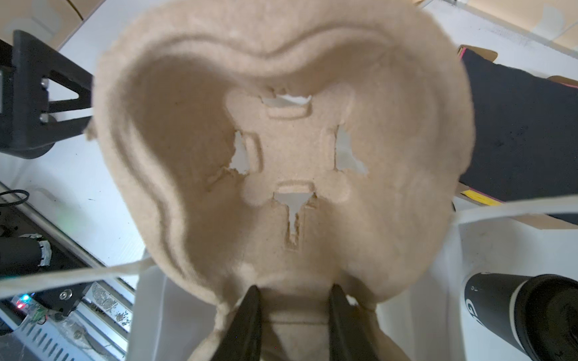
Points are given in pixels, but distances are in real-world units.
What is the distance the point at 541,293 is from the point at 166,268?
0.331 m

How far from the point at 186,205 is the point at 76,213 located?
1.400 ft

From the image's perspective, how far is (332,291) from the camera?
0.089 m

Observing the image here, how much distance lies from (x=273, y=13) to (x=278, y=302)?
0.090 meters

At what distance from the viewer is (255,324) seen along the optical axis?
7.9 centimetres

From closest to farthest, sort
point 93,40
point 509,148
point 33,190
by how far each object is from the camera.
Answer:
point 509,148 → point 33,190 → point 93,40

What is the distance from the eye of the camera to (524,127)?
319 mm

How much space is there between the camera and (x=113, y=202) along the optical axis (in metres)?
0.374

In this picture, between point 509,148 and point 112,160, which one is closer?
point 112,160

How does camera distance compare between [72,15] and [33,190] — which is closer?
[33,190]

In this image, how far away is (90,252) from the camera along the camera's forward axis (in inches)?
14.12

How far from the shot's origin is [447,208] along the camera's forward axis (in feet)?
0.228

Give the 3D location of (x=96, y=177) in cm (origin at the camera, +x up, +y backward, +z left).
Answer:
(0.5, -38.4, 32.5)

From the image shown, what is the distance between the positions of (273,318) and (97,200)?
421 millimetres

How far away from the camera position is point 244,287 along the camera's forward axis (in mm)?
95

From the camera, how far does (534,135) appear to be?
0.315 metres

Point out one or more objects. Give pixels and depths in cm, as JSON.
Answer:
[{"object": "tan pulp carrier", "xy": [279, 149], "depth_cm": 9.8}]

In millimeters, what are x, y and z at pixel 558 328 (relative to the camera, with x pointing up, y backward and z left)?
(-125, -203, -244)
